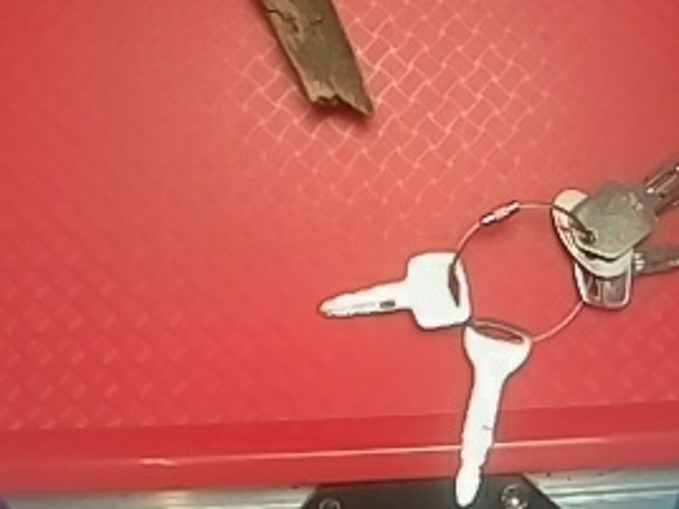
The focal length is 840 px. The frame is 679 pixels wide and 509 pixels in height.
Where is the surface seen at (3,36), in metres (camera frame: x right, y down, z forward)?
(-0.123, -0.079, 0.299)

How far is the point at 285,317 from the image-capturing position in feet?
0.954

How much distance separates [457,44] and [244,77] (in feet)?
0.251

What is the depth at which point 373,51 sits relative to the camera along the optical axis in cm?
29.6

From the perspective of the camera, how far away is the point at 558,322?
288 millimetres

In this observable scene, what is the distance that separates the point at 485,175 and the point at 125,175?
0.416 feet

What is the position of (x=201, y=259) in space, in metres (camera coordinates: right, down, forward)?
(-0.048, 0.002, 0.292)

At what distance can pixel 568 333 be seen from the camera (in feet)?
0.946

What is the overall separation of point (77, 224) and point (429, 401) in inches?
5.43

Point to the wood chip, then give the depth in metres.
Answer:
[310, 26], 0.284 metres

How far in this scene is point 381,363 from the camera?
0.289m

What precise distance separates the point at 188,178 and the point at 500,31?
0.401 ft

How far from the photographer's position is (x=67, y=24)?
29.8 cm

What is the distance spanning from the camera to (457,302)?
0.288m

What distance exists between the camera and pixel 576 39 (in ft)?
0.967
